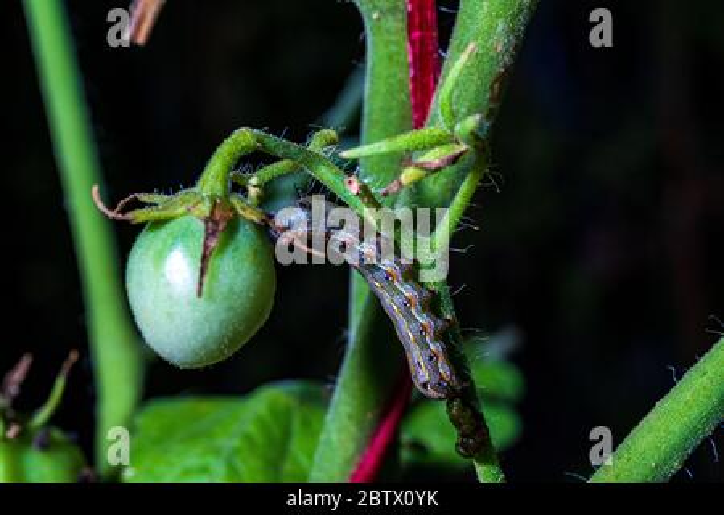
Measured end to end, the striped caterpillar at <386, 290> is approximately 3.5 centimeters.
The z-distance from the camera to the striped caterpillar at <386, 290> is 23.6 centimeters.
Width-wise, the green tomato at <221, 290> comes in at 2.1 centimeters.
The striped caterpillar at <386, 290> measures 0.7 centimeters across.
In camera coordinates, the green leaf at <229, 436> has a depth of 33.5 centimeters.
